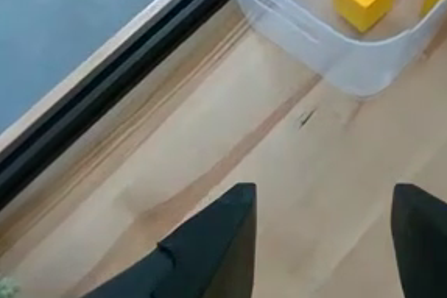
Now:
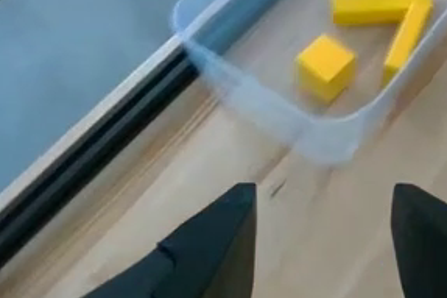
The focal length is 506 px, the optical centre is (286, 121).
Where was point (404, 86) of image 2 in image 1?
[444, 16]
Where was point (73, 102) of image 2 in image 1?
[97, 36]
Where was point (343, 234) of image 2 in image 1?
[374, 164]
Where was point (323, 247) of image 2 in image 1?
[353, 175]
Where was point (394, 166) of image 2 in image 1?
[430, 98]
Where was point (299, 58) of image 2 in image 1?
out of view
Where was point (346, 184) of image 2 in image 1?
[379, 114]
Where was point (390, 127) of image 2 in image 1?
[428, 58]
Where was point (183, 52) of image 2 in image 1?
out of view
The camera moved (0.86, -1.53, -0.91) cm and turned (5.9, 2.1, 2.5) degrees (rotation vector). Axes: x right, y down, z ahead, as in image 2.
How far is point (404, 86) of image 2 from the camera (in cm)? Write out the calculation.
Same point in image 1: (444, 16)
Lens distortion: small
Without the rotation = (444, 16) rotated by (-5.9, -2.1, -2.5) degrees = (418, 64)
Disparity in y = 64 − 86 = -22 px
Pixels from centre = 64 − 121 = -57 px
Depth = (focal length × move down − pixels from centre × move ahead) / disparity = (506 × (-1.53) − (-57) × (-0.91)) / (-22) = (-774.18 − 51.87) / (-22) = -826.05 / (-22) = 37.5 cm
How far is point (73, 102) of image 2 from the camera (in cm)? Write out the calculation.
Same point in image 1: (97, 36)
Lens distortion: small
Without the rotation = (97, 36) rotated by (-5.9, -2.1, -2.5) degrees = (75, 97)
Disparity in y = 97 − 102 = -5 px, too small to triangulate
Depth ≈ 147.1 cm
